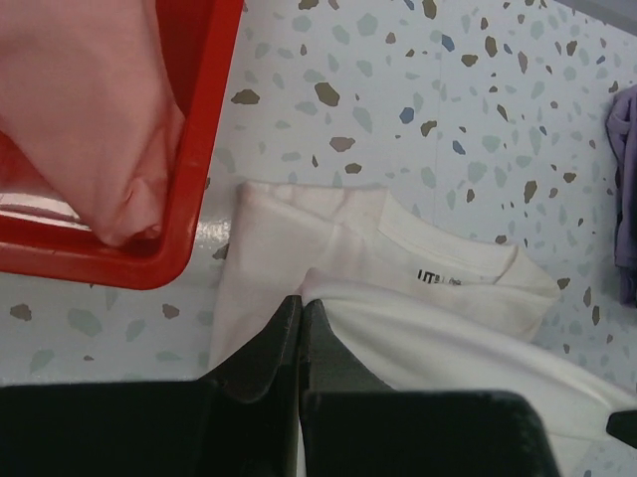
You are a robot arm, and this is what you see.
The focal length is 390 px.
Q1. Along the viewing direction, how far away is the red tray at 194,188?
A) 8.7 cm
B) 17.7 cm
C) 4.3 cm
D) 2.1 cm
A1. B

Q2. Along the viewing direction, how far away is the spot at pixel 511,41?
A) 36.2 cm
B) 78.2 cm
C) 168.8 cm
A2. A

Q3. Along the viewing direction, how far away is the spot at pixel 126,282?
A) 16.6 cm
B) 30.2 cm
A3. A

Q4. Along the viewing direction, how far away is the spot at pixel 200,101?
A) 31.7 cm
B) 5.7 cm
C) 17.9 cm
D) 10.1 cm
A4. C

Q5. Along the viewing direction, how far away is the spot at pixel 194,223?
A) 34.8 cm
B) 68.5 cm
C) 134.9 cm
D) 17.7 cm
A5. D

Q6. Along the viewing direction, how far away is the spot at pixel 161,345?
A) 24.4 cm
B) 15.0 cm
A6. A

